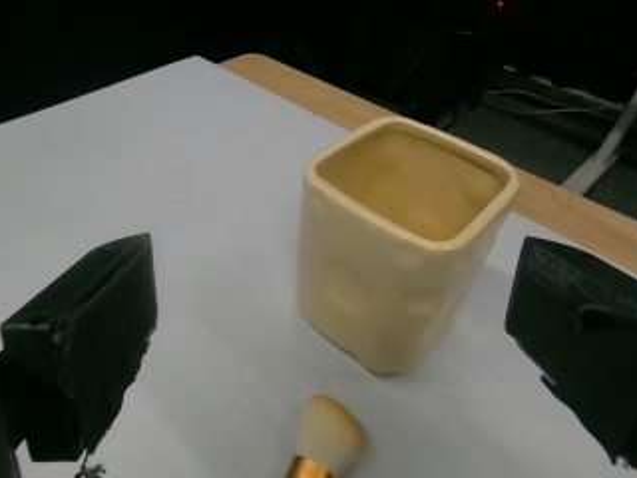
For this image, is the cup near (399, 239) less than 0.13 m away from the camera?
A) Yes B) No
B
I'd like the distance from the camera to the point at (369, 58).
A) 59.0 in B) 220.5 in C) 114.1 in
A
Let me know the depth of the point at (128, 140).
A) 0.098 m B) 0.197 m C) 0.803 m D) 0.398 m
D
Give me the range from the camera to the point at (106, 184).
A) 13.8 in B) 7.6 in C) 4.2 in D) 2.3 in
A
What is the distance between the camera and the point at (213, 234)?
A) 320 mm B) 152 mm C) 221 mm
A
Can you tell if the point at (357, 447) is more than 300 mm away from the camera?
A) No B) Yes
A
